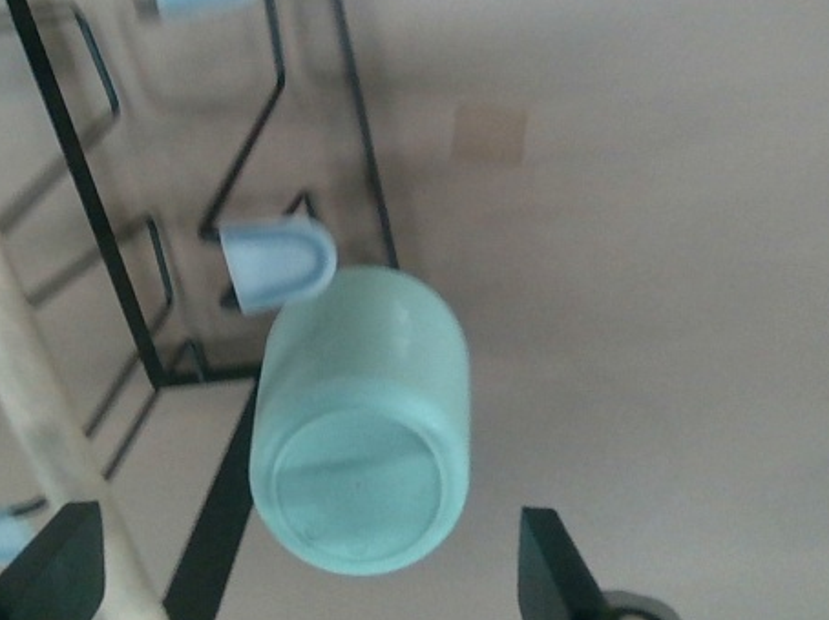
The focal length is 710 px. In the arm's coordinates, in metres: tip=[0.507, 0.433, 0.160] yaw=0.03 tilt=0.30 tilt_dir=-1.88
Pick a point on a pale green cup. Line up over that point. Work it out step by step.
Pale green cup: pixel (362, 422)
Spot straight below the gripper: (335, 440)
Offset right in the picture ~ 0.008 m
Offset up in the picture ~ 0.007 m
Picture right, in the arm's axes = (cos(yaw), sin(yaw)) = (cos(0.03), sin(0.03)) = (1.000, 0.030)
Picture up, in the arm's axes = (-sin(yaw), cos(yaw)) = (-0.030, 1.000)
Move = offset right * picture right + offset up * picture up = 0.008 * (1.000, 0.030) + 0.007 * (-0.030, 1.000) = (0.008, 0.007) m
New position = tip + move = (0.507, 0.433) + (0.008, 0.007) = (0.515, 0.440) m
Distance to move = sqrt(0.008**2 + 0.007**2) = 0.011 m
Lined up before moving (within 0.02 m)? 0.011 < 0.02, so yes
